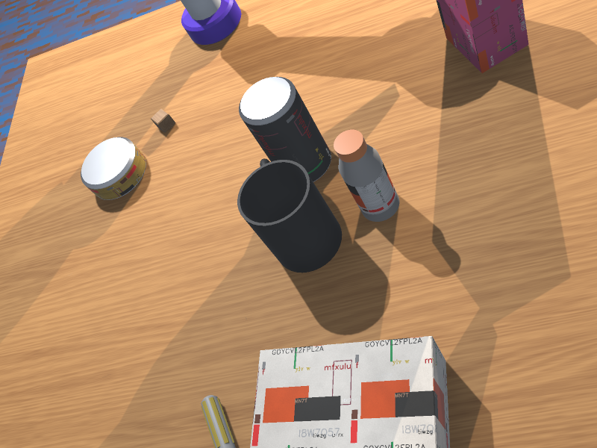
Operator: The bottle at column 366, row 176 and the spot at column 505, row 10: distance in inches? A rough figure will do. Just the number.
Robot: 10
Operator: Taking depth into account, what's the distance between the mug at column 298, row 231 and the block at column 163, row 120 in inches? A rough figure will do. Just the number.
Robot: 14
Operator: I'm trying to figure out how much farther back the can at column 113, row 168 is than the bottle at column 366, row 176. Any idea in inches? A rough figure will do. Just the number.
Robot: 9
Operator: Between the can at column 113, row 168 and the spot at column 254, row 284, how far is it in inches? A rough figure will do. Just the number.
Robot: 11
